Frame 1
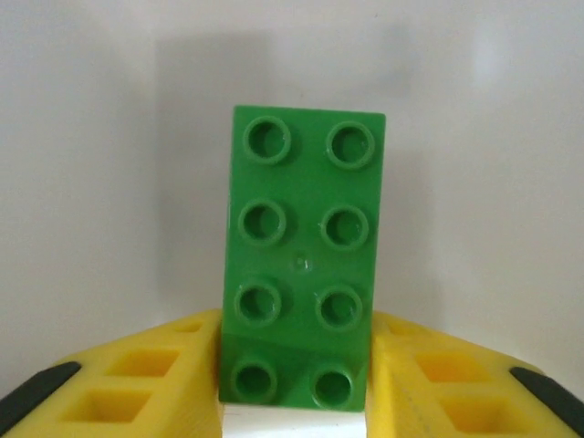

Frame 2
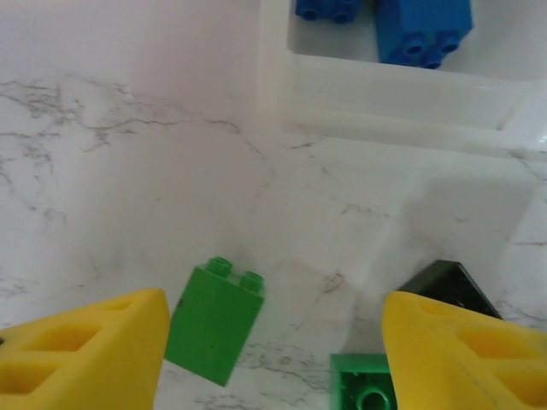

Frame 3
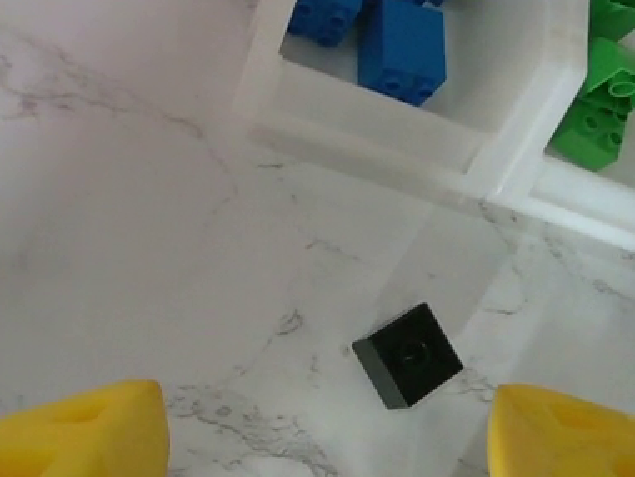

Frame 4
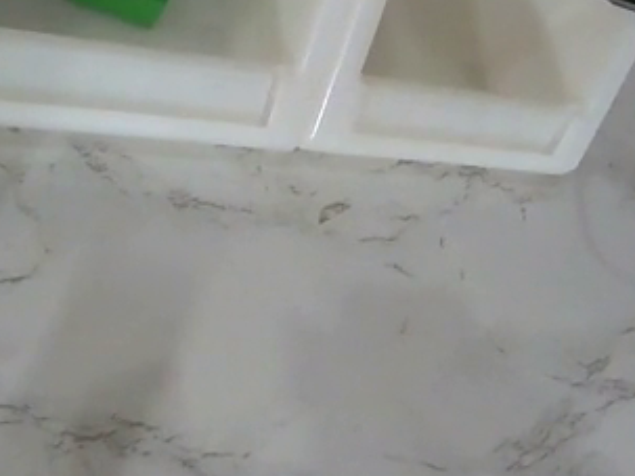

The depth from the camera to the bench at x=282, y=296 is 28.7 centimeters.
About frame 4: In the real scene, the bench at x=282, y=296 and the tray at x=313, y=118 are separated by 6.4 centimeters, point to point.
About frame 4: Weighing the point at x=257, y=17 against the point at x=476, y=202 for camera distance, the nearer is the point at x=257, y=17.
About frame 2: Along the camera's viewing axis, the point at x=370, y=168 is 17.3 centimeters out.
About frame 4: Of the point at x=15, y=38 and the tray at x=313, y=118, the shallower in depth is the point at x=15, y=38.
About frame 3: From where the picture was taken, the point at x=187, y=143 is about 28.4 centimeters away.
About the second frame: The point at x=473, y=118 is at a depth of 13.8 centimeters.
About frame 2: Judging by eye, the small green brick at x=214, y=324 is 13.3 centimeters from the camera.
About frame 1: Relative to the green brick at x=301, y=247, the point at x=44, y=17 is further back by 5.7 centimeters.
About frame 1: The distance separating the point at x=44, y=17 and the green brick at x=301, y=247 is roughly 13.9 centimeters.
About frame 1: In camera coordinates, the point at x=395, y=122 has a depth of 12.6 centimeters.
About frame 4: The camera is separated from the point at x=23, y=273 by 24.7 centimeters.
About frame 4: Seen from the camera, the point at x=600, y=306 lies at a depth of 35.6 centimeters.
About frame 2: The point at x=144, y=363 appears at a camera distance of 8.2 centimeters.
